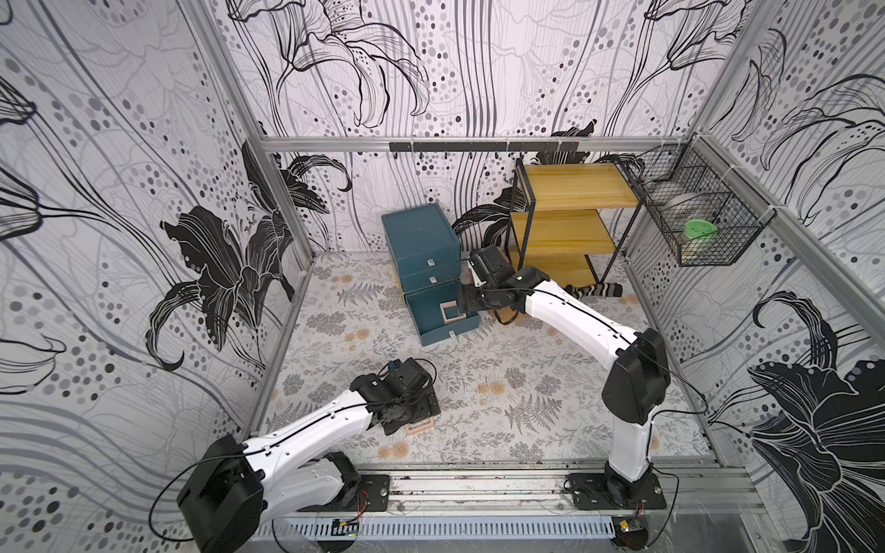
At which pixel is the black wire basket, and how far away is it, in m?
(705, 206), 0.804 m
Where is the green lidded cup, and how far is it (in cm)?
(693, 229), 80.6 cm
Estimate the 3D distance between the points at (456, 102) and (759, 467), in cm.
110.8
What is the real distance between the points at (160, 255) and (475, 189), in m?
0.812
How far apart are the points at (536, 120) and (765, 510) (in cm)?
105.0
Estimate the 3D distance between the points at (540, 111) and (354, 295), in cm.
78.1
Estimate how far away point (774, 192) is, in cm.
71.3
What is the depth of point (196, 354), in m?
0.739
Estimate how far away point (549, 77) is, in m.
0.830
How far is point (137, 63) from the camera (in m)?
0.587
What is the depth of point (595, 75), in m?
0.828
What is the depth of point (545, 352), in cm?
98.0
